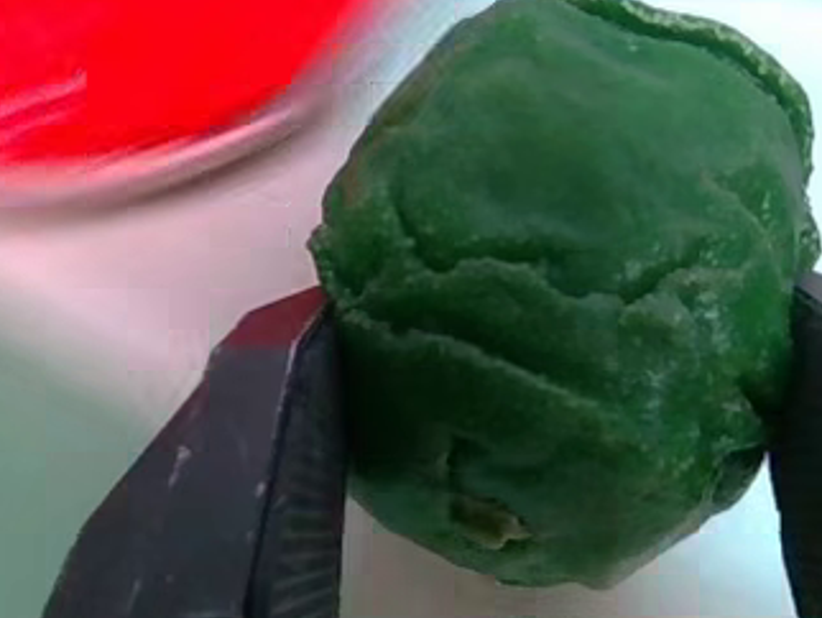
For the green ball, is its width over 2 cm?
Answer:
Yes
Find the distance between the green ball and the camera.
Answer:
It's 7.7 cm away.
